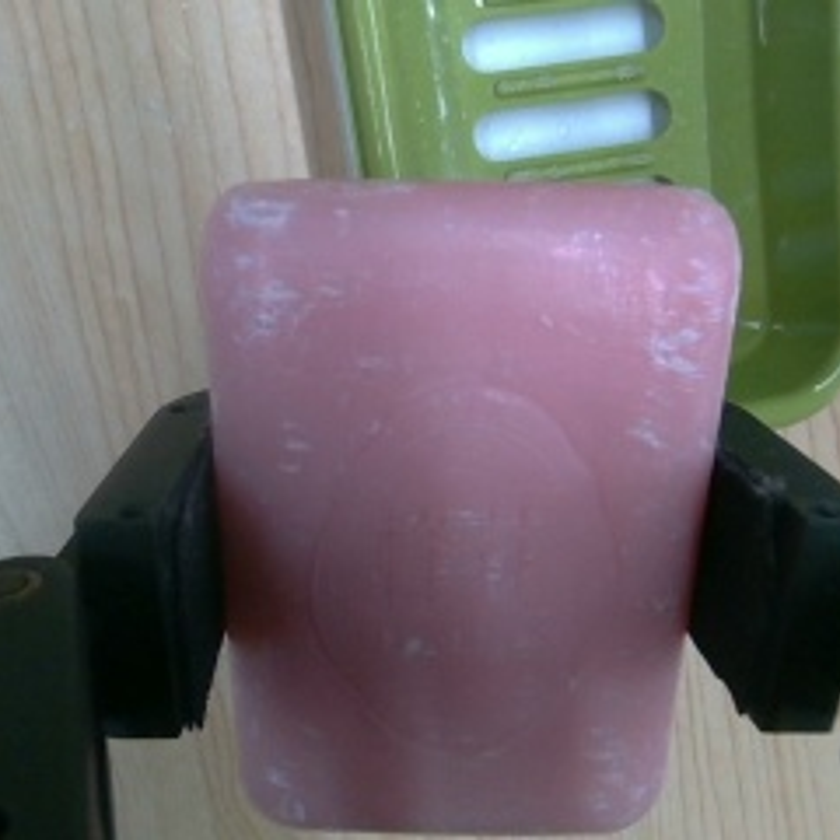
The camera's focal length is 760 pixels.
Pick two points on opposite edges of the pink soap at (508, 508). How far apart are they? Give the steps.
Actual span: about 4.3 cm
Endpoints: (222, 505), (698, 511)
Span in pixels = sqrt((698 - 222)^2 + (511 - 505)^2) = 476 px
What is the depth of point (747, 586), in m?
0.068
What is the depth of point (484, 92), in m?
0.146
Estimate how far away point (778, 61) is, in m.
0.144
